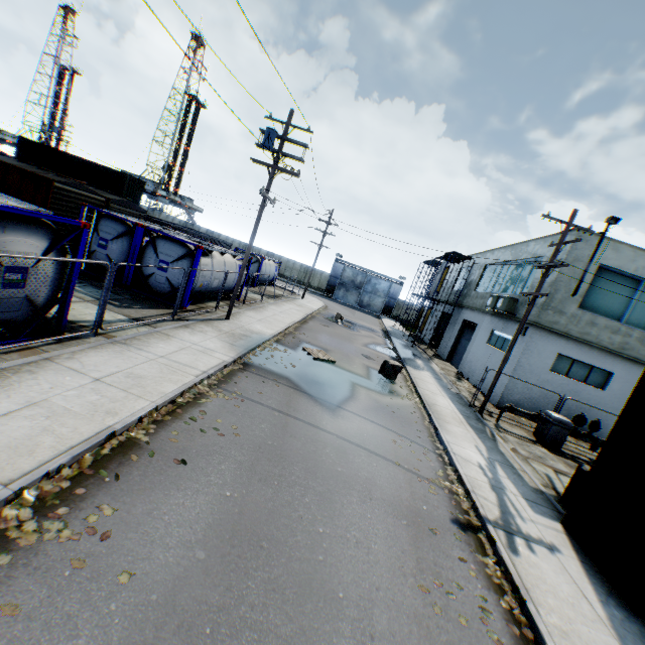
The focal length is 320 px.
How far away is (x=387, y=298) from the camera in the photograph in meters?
51.6

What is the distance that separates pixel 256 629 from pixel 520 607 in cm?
448

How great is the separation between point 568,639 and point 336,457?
15.6 feet

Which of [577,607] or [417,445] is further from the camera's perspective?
[417,445]

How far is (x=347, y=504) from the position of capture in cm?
636

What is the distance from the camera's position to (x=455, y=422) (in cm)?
1286

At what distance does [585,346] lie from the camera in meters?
16.6

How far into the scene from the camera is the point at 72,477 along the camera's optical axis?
15.8ft

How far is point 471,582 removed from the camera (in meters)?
5.57

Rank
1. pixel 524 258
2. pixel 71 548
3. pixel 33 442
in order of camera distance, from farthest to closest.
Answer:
pixel 524 258, pixel 33 442, pixel 71 548

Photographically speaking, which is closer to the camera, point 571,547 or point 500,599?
point 500,599

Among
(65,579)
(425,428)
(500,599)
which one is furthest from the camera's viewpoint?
(425,428)

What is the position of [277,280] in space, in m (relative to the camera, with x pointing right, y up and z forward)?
(-6.75, 6.29, 48.53)

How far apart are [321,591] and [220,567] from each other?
144cm

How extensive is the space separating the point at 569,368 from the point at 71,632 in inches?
818

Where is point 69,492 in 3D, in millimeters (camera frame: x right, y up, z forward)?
(-3595, -2409, 4574)

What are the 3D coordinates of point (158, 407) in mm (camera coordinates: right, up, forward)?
(-3590, -1867, 7070)

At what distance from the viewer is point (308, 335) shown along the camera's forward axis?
19891 mm

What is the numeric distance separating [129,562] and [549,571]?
736 centimetres

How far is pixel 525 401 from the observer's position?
17.3 m

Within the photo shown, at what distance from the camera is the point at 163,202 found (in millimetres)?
59406

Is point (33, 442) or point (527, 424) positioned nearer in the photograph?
point (33, 442)

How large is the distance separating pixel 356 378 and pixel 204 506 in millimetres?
10120
